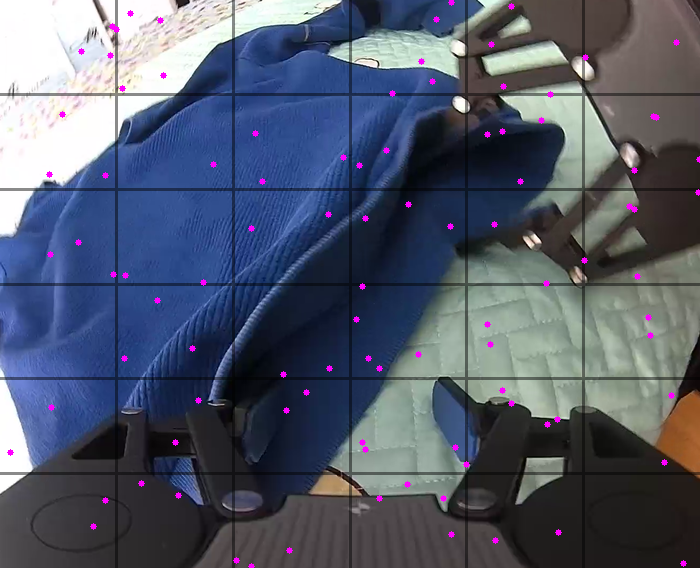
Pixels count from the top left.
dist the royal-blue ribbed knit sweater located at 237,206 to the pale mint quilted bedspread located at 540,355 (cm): 18.1
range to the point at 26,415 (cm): 16.6
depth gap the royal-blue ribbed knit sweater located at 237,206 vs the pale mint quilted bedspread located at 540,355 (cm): 6.8
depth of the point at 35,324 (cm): 21.6
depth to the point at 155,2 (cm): 164.0
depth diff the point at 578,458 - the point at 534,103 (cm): -18.8
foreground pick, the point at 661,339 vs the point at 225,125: point at 661,339
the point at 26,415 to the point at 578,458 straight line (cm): 26.2
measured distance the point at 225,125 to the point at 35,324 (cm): 20.8
